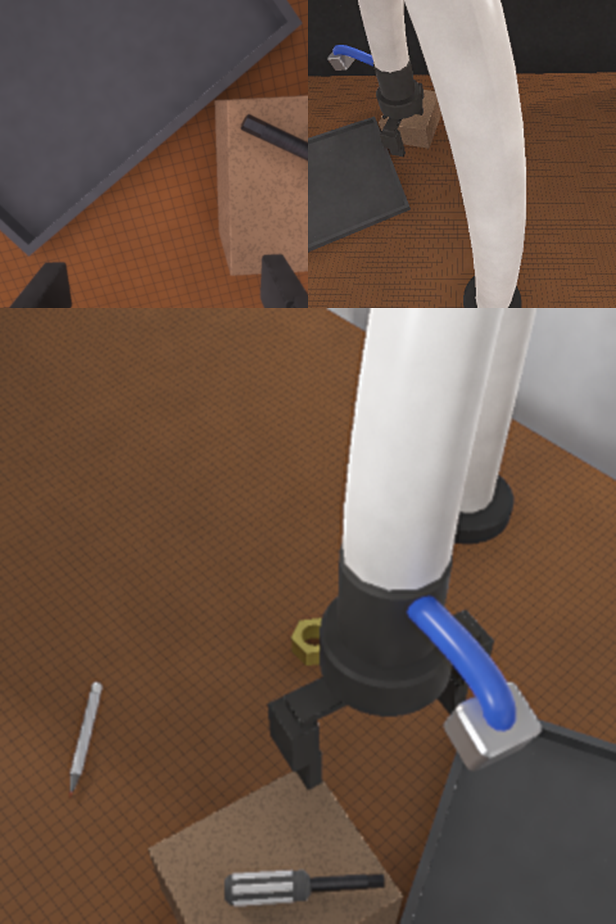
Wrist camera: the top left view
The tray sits 16 centimeters from the gripper's fingertips.
